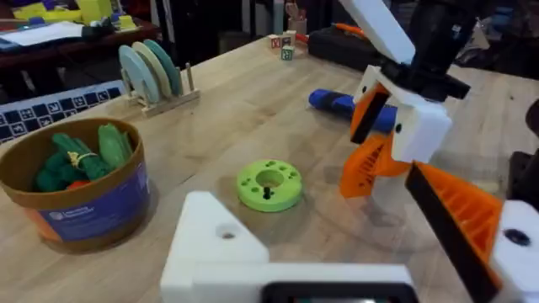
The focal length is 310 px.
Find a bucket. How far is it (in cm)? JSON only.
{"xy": [87, 215], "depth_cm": 30.0}
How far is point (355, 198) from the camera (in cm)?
41.1
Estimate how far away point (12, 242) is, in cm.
34.7
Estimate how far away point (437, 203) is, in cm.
14.2
